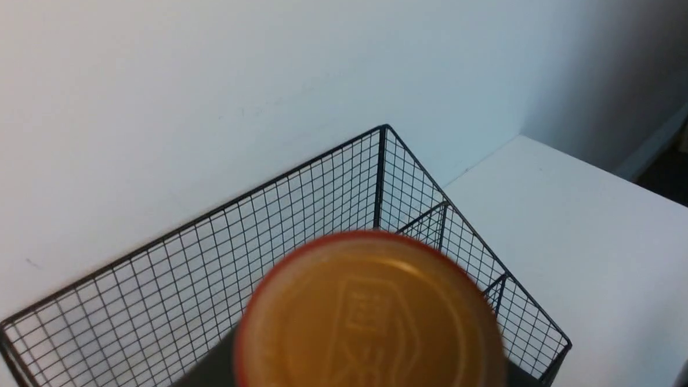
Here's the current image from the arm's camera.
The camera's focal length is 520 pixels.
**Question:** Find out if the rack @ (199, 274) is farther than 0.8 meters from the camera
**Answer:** No

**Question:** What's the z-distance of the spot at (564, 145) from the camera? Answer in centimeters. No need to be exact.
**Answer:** 109 centimeters

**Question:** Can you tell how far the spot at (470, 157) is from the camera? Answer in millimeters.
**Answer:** 797 millimeters

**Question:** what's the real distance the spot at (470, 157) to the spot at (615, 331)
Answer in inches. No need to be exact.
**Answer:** 12 inches

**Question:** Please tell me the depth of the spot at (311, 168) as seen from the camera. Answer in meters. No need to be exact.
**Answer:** 0.54 meters

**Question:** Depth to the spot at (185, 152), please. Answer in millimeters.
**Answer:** 413 millimeters

